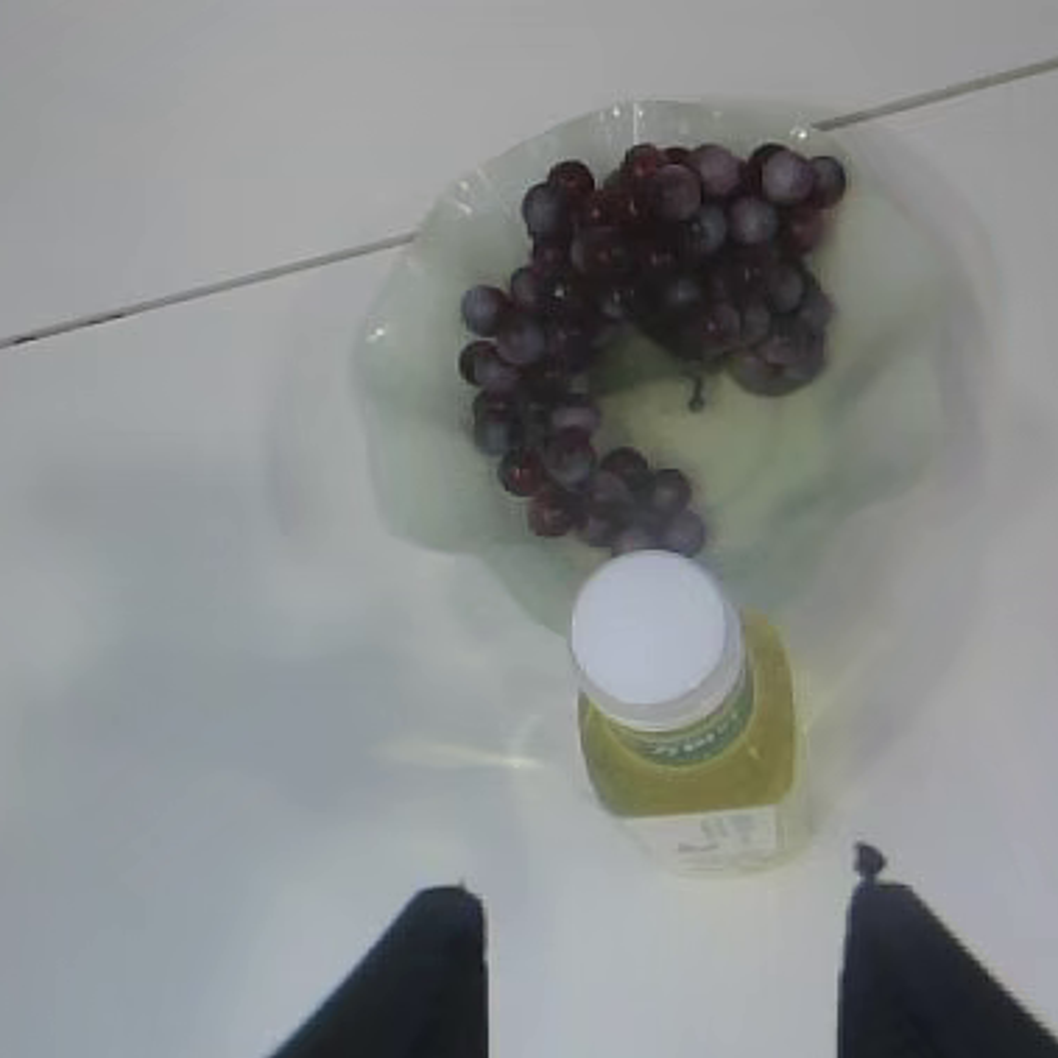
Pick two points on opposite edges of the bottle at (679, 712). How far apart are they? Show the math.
Physical size ~ 5.8 cm
Endpoints: (582, 723), (790, 700)
Size in the image = sqrt((790 - 582)**2 + (723 - 700)**2) = 209 px
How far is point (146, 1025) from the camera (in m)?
0.52
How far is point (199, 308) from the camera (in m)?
0.61
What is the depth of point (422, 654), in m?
0.54
